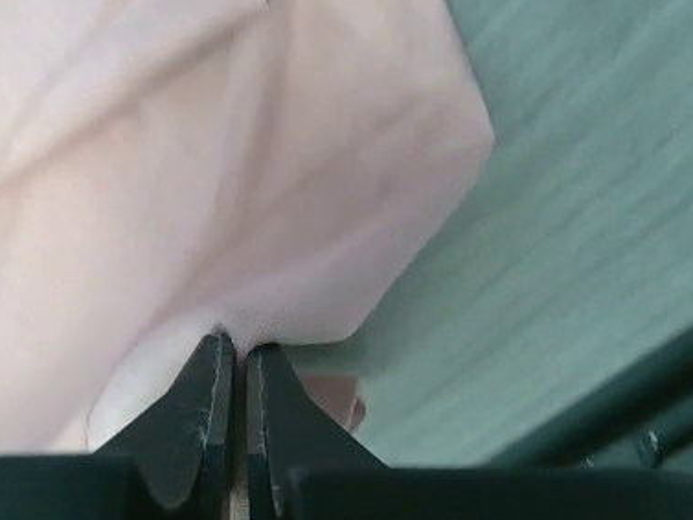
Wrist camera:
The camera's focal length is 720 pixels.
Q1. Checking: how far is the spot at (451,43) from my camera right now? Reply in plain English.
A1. The spot at (451,43) sits about 0.242 meters away.

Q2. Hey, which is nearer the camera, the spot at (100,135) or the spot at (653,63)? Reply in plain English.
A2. Closer: the spot at (653,63)

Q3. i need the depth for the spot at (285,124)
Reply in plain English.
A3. I'd estimate 0.262 meters.

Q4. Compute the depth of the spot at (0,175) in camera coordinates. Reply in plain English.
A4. Around 0.303 meters.

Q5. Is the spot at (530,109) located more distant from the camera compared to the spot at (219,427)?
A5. Yes

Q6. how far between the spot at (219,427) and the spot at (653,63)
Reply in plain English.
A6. I get 0.193 meters.

